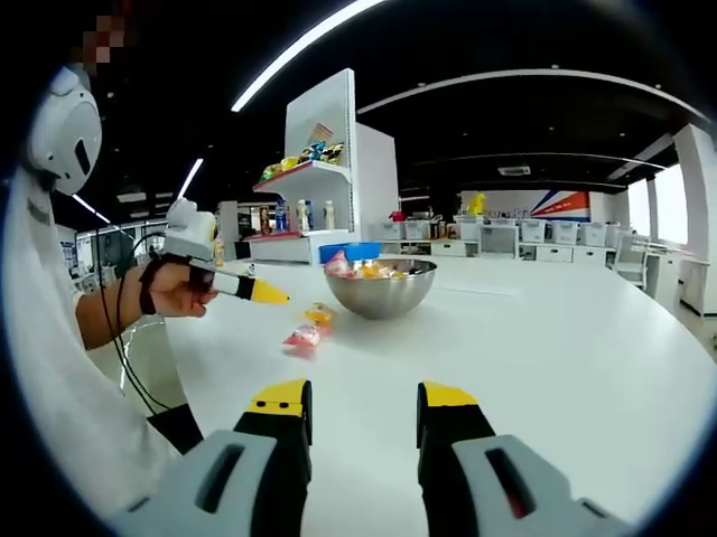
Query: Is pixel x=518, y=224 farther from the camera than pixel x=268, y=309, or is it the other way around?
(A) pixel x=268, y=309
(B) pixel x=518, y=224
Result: B
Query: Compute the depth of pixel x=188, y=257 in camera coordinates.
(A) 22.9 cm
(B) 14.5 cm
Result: A
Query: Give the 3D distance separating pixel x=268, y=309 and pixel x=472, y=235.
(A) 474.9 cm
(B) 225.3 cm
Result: B
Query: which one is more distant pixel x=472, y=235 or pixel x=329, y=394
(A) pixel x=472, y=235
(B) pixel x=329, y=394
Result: A
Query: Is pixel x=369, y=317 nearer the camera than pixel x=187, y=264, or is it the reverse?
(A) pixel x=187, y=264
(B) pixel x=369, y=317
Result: A
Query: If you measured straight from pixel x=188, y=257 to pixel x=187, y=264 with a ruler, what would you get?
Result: 0.9 cm.
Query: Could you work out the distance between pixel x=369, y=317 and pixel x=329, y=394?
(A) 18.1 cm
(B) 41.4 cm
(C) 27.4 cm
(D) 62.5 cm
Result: A
